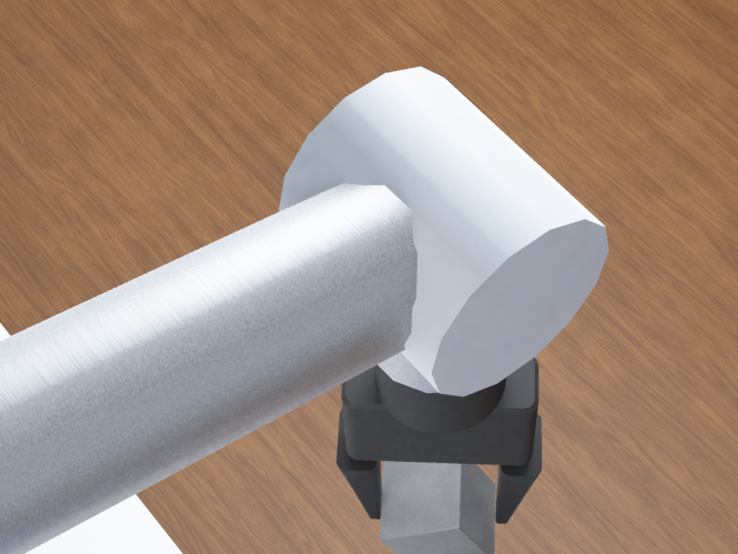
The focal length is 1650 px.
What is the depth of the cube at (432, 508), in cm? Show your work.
Actual size ≈ 6.2 cm
Edge pixels: (381, 507), (495, 510)
Size in pixels = √((495 - 381)² + (510 - 507)²) = 114 px
Distance from the camera = focal length × actual size / size in pixels = 1650 × 6.2 / 114 = 89.7 cm
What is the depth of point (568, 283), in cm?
63.6
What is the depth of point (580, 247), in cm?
61.9
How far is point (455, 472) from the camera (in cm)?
84.2
